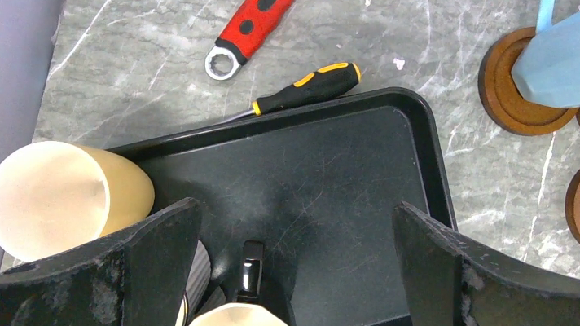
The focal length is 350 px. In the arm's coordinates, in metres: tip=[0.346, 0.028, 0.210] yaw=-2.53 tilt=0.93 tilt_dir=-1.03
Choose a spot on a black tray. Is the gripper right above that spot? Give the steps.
Black tray: at (299, 174)
Spot straight below the gripper: (284, 190)
Gap right in the image ≈ 0.015 m
Gap up in the image ≈ 0.015 m
Image right, in the arm's axes = (cos(yaw), sin(yaw)) = (cos(-2.53), sin(-2.53)) = (-0.819, -0.574)
Image up, in the arm's axes = (-sin(yaw), cos(yaw)) = (0.574, -0.819)
Move = gap right × image right + gap up × image up = 0.015 × (-0.819, -0.574) + 0.015 × (0.574, -0.819) = (-0.004, -0.021) m
New position = tip + move = (0.346, 0.028) + (-0.004, -0.021) = (0.342, 0.007) m
Length of the move = √((-0.004)² + (-0.021)²) = 0.021 m
Lined up (within 0.02 m)? 0.021 ≥ 0.02, so no
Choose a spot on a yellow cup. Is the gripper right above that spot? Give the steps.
Yellow cup: at (69, 192)
Spot straight below the gripper: (284, 190)
Gap right in the image ≈ -0.175 m
Gap up in the image ≈ -0.002 m
Image right, in the arm's axes = (cos(yaw), sin(yaw)) = (cos(-2.53), sin(-2.53)) = (-0.819, -0.574)
Image up, in the arm's axes = (-sin(yaw), cos(yaw)) = (0.574, -0.819)
Move = gap right × image right + gap up × image up = -0.175 × (-0.819, -0.574) + (-0.002) × (0.574, -0.819) = (0.142, 0.102) m
New position = tip + move = (0.346, 0.028) + (0.142, 0.102) = (0.488, 0.130) m
Length of the move = √(0.142² + 0.102²) = 0.175 m
Lined up (within 0.02 m)? 0.175 ≥ 0.02, so no
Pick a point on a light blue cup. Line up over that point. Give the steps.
Light blue cup: at (563, 78)
Spot straight below the gripper: (284, 190)
Gap right in the image ≈ 0.222 m
Gap up in the image ≈ 0.094 m
Image right, in the arm's axes = (cos(yaw), sin(yaw)) = (cos(-2.53), sin(-2.53)) = (-0.819, -0.574)
Image up, in the arm's axes = (-sin(yaw), cos(yaw)) = (0.574, -0.819)
Move = gap right × image right + gap up × image up = 0.222 × (-0.819, -0.574) + 0.094 × (0.574, -0.819) = (-0.128, -0.204) m
New position = tip + move = (0.346, 0.028) + (-0.128, -0.204) = (0.218, -0.176) m
Length of the move = √((-0.128)² + (-0.204)²) = 0.241 m
Lined up already (within 0.02 m)? 0.241 ≥ 0.02, so no
